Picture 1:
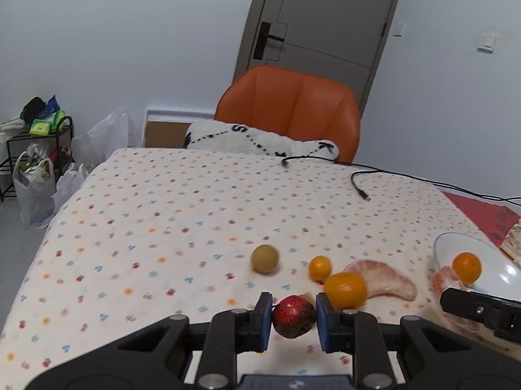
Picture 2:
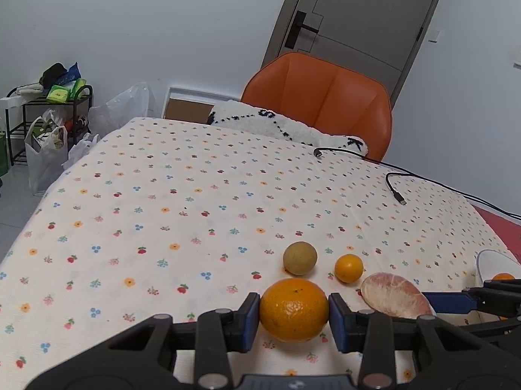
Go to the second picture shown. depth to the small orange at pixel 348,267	22.5 cm
